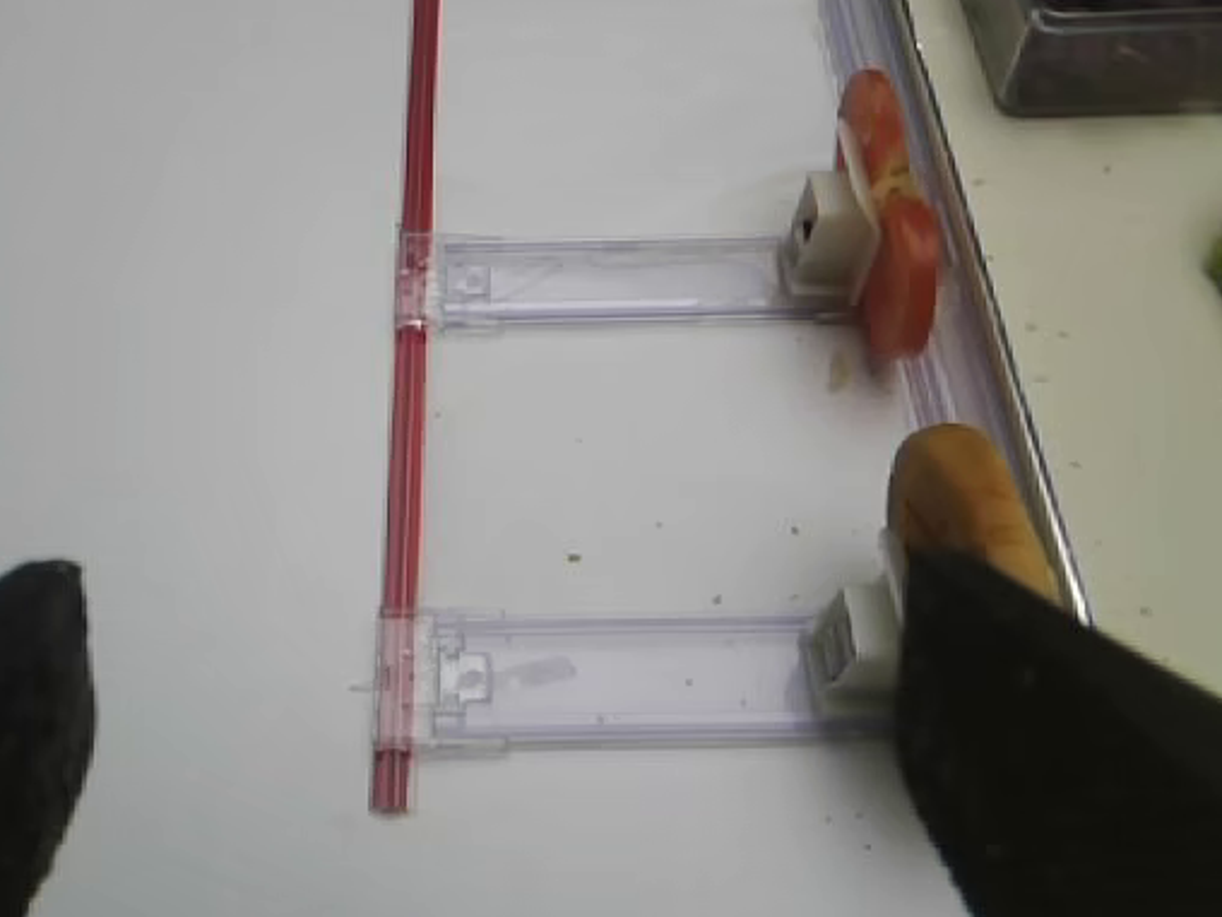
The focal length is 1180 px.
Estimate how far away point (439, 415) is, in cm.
37.7
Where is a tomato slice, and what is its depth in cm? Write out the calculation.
Position in the image: (905, 270)
Endpoints: (892, 358), (907, 195)
Span in pixels = √((907 − 892)² + (358 − 195)²) = 164 px
True span ≈ 4.8 cm
Distance = focal length × true span ÷ span in pixels = 1180 × 4.8 ÷ 164 = 34.5 cm
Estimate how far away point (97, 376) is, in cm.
38.8
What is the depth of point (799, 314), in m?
0.394
